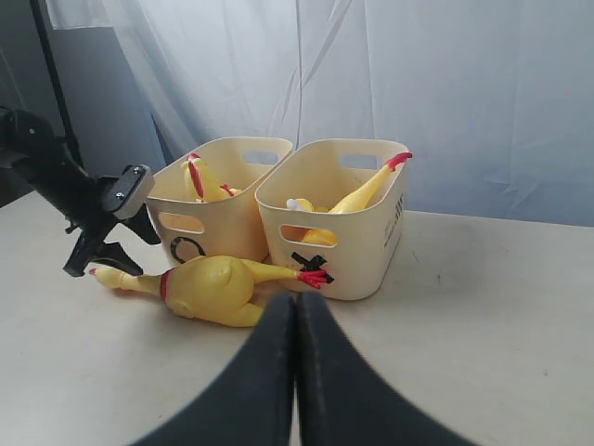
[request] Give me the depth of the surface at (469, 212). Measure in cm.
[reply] 91.3
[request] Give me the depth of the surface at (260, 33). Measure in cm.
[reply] 96.5
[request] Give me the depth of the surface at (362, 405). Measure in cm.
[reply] 6.8
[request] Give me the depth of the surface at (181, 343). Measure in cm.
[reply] 58.9
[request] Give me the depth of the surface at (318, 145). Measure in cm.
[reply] 77.1
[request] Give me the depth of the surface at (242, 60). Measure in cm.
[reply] 101.9
